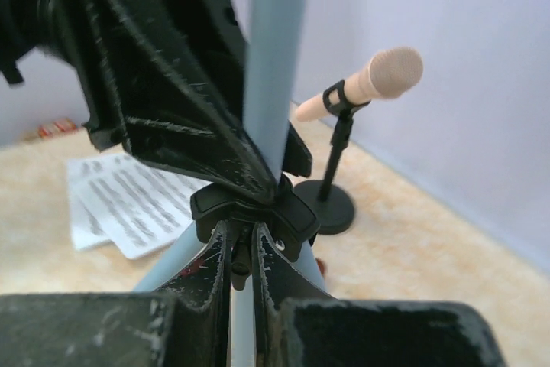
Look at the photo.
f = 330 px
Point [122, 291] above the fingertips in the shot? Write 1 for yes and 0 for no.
0

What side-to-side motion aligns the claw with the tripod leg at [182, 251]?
Left by 32 millimetres

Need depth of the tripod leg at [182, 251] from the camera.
Approximately 167 millimetres

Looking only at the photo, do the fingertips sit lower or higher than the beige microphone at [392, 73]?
Lower

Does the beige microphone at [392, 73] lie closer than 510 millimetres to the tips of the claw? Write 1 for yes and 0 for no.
1

